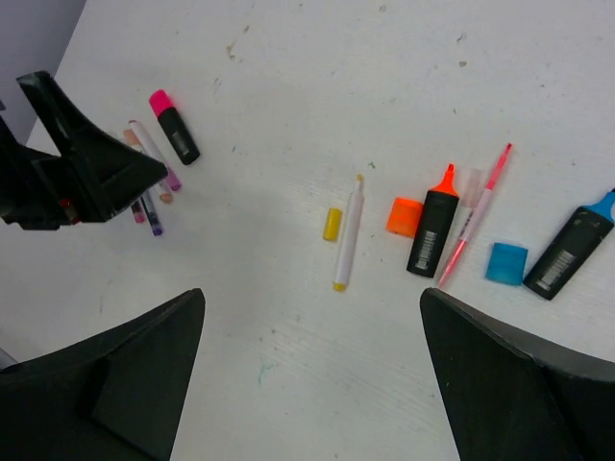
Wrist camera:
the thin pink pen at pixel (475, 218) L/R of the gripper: Right
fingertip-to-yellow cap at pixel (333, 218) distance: 21.7 cm
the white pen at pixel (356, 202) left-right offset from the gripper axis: 4.0 cm to the right
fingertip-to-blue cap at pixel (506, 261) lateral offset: 15.4 cm to the right
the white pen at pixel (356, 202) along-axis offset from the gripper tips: 17.3 cm
